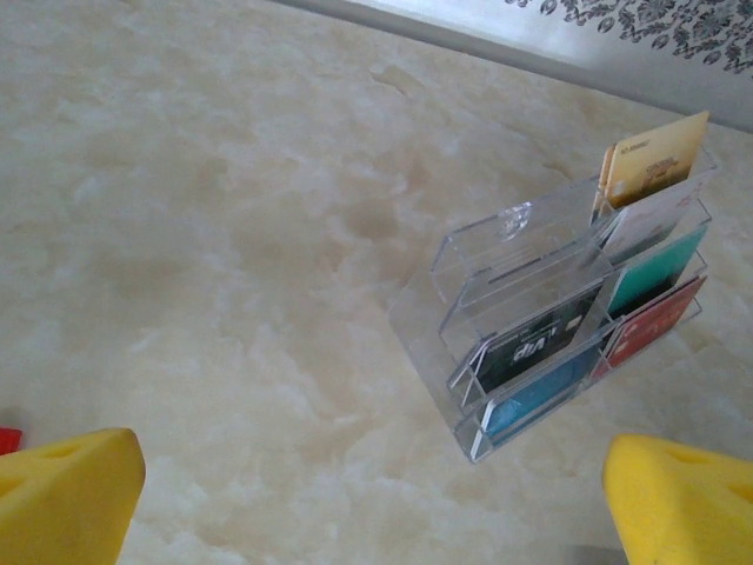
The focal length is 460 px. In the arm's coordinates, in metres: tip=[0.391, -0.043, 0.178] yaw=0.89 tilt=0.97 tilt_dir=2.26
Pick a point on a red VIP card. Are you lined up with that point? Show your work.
Red VIP card: pixel (657, 318)
Where the gripper would land, going straight down: (280, 499)
Gap right in the image: about 0.222 m
Gap up in the image: about 0.108 m
Image right, in the arm's axes = (cos(yaw), sin(yaw)) = (cos(0.89), sin(0.89)) = (0.629, 0.777)
Image up, in the arm's axes = (-sin(yaw), cos(yaw)) = (-0.777, 0.629)
Move = gap right * image right + gap up * image up = 0.222 * (0.629, 0.777) + 0.108 * (-0.777, 0.629) = (0.056, 0.240) m
Target = tip + move = (0.391, -0.043) + (0.056, 0.240) = (0.447, 0.197) m
Length of the move = sqrt(0.056^2 + 0.240^2) = 0.246 m
Lined up (within 0.02 m)? 0.246 >= 0.02, so no
